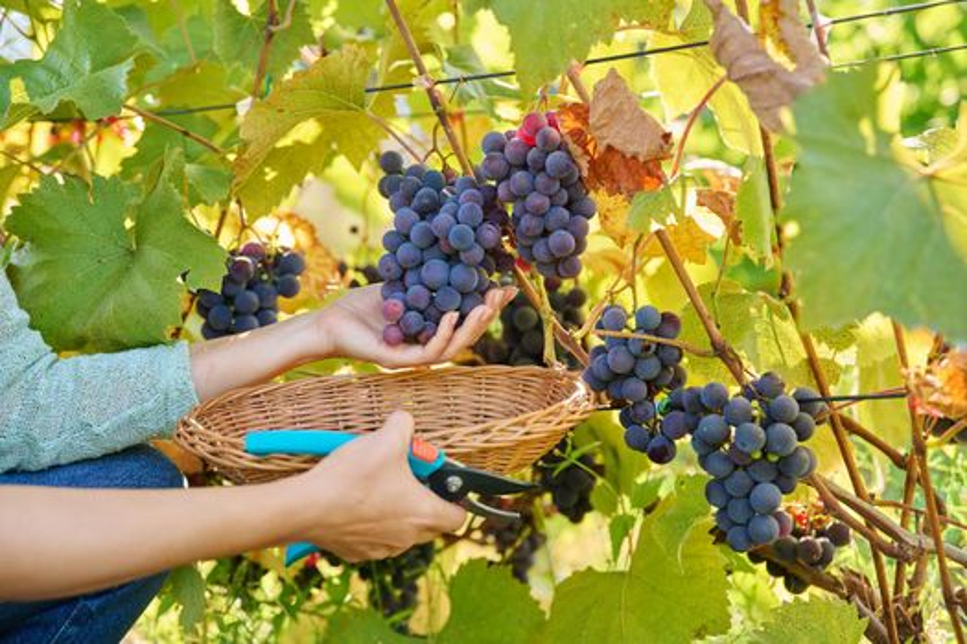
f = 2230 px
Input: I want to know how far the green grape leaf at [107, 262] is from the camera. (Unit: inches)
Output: Approximately 72.1 in.
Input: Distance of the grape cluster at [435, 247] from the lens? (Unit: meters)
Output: The camera is 1.675 m from the grape cluster at [435, 247].
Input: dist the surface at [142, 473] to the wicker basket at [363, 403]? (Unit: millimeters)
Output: About 182 mm.
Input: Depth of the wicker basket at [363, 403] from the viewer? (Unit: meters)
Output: Somewhere near 1.768 m.
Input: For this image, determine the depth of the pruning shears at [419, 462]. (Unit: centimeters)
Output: Roughly 158.0 cm from the viewpoint.
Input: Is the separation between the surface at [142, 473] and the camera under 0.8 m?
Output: No
